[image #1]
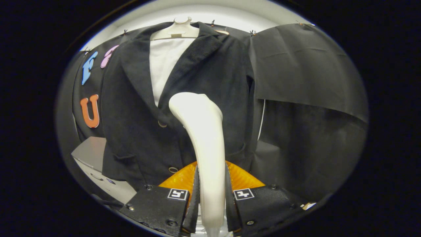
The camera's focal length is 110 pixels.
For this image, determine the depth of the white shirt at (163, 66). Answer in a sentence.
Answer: The distance from the camera to the white shirt at (163, 66) comes out to 169 mm.
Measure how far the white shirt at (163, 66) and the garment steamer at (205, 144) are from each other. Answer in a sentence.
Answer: Going straight from the white shirt at (163, 66) to the garment steamer at (205, 144) covers 187 mm.
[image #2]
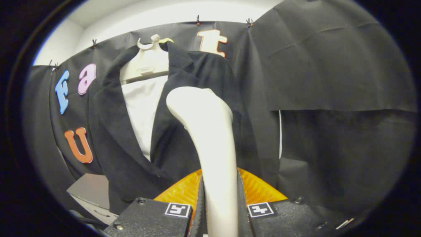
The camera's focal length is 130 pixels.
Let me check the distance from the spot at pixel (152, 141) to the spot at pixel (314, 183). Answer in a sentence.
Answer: As the crow flies, the spot at pixel (152, 141) to the spot at pixel (314, 183) is 871 mm.
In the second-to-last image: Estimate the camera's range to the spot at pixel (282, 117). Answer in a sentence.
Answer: Seen from the camera, the spot at pixel (282, 117) lies at a depth of 602 mm.
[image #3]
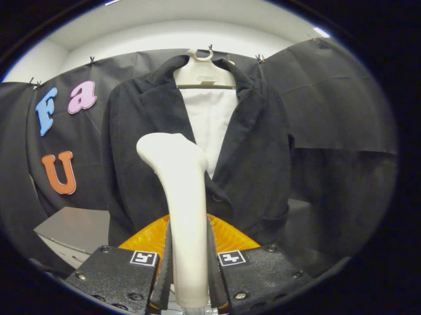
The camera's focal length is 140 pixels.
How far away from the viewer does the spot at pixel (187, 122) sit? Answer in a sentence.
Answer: The spot at pixel (187, 122) has a depth from the camera of 211 mm.
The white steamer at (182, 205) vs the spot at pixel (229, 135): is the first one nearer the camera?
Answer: yes
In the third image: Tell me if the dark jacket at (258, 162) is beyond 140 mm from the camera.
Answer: yes
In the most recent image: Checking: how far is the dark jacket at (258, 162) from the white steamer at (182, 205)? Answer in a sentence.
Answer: A straight line from the dark jacket at (258, 162) to the white steamer at (182, 205) would be 189 mm long.
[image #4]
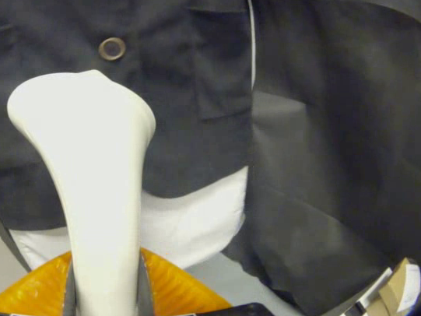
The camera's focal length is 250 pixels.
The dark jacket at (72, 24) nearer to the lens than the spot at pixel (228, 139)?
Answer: yes
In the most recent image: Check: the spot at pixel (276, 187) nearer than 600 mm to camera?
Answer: no
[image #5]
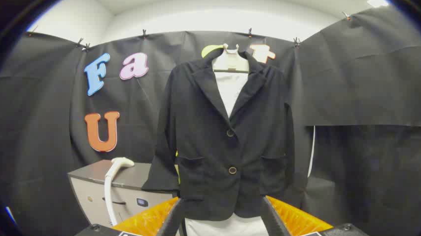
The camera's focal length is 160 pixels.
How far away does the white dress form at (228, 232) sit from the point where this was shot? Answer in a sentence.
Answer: From where the picture was taken, the white dress form at (228, 232) is about 384 mm away.
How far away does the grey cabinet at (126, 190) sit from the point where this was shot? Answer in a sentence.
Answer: Looking through the camera, the grey cabinet at (126, 190) is about 435 mm away.
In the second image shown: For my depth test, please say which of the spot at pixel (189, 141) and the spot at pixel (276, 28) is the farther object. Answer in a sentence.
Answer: Comparing the spot at pixel (276, 28) and the spot at pixel (189, 141), the more distant object is the spot at pixel (276, 28).
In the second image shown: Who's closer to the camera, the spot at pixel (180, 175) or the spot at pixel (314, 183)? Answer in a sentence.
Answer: Between the spot at pixel (180, 175) and the spot at pixel (314, 183), the lens is nearest to the spot at pixel (180, 175).
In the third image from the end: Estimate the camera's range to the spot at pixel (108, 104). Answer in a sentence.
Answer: The spot at pixel (108, 104) sits 215 mm from the camera.
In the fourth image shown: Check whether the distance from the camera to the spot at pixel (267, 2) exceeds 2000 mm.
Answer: no
